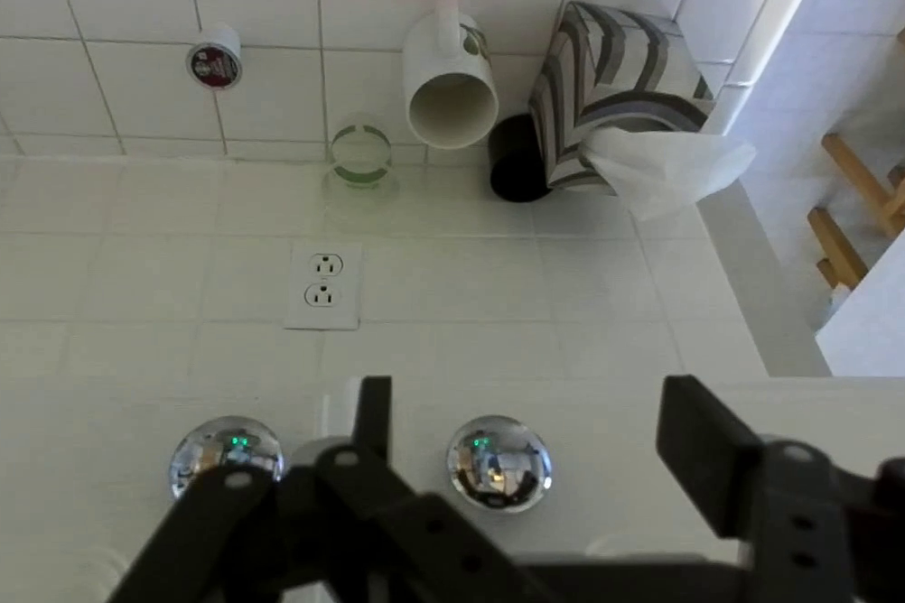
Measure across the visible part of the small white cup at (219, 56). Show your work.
Physical span ≈ 4.7 cm
Edge pixels: (187, 56), (240, 56)
Span in pixels = 240 − 187 = 53 px
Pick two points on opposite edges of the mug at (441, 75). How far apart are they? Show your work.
Physical span ≈ 7.7 cm
Edge pixels: (402, 82), (490, 67)
Span in pixels = √((490 − 402)² + (82 − 67)²) = 89 px
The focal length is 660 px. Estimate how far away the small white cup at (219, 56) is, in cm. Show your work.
Distance = focal length × physical span ÷ span in pixels = 660 × 4.7 ÷ 53 = 58.5 cm
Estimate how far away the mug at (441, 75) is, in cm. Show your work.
Distance = focal length × physical span ÷ span in pixels = 660 × 7.7 ÷ 89 = 57.1 cm
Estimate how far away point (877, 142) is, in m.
1.934
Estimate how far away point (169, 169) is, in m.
0.730
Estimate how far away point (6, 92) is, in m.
0.664
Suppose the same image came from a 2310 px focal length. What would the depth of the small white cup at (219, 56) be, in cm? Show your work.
Distance = focal length × physical span ÷ span in pixels = 2310 × 4.7 ÷ 53 = 204.8 cm
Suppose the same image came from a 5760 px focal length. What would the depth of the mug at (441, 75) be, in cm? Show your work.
Distance = focal length × physical span ÷ span in pixels = 5760 × 7.7 ÷ 89 = 498.3 cm
